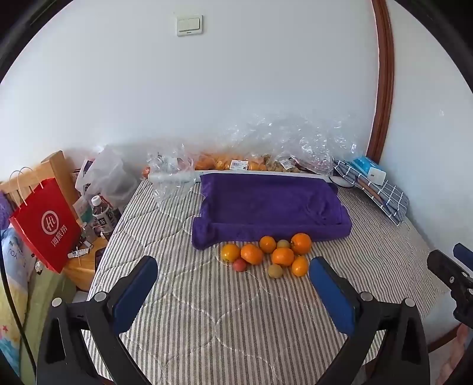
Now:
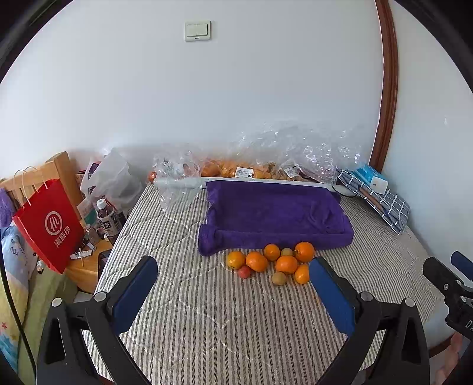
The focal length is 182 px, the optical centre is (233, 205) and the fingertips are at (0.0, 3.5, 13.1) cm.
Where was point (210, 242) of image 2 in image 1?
[204, 235]
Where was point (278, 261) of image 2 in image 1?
[274, 254]
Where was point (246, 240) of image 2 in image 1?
[241, 233]
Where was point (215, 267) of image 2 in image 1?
[209, 261]
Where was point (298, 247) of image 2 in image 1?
[294, 238]
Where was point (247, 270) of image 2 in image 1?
[242, 263]
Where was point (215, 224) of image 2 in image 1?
[209, 217]
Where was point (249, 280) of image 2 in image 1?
[244, 273]
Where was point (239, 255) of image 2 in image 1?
[234, 248]
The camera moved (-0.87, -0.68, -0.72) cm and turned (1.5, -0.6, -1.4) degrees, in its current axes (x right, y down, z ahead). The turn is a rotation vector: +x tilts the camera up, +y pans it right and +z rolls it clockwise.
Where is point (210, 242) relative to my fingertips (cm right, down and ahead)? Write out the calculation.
Same point in image 1: (204, 235)
Lens distortion: small
Without the rotation = (204, 235) rotated by (-1.5, 0.6, 1.4) degrees = (205, 239)
Shift in x = 205 − 210 = -5 px, too small to triangulate
Depth by eye ≈ 34.4 cm
Right of the camera = (x − centre x) × depth ÷ focal length = (210 − 233) × 34.4 ÷ 182 = -4.3 cm
Down from the camera = (y − centre y) × depth ÷ focal length = (242 − 205) × 34.4 ÷ 182 = 7.0 cm
Offset = (right, down, depth) − fingertips = (-4.3, 7.0, 34.4) − (0.0, 3.5, 13.1) = (-4.3, 3.5, 21.3) cm
Between the fingers? no
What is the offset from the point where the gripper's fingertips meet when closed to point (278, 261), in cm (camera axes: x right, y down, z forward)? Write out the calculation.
Same point in image 1: (274, 254)
Lens distortion: small
Without the rotation = (274, 254) rotated by (-1.5, 0.6, 1.4) degrees = (275, 260)
Shift in x = 275 − 278 = -3 px, too small to triangulate
Depth by eye ≈ 31.2 cm
Right of the camera ≈ 8.1 cm
Down from the camera ≈ 10.2 cm
Offset = (right, down, depth) − fingertips = (8.1, 10.2, 31.2) − (0.0, 3.5, 13.1) = (8.1, 6.7, 18.1) cm
Between the fingers? no
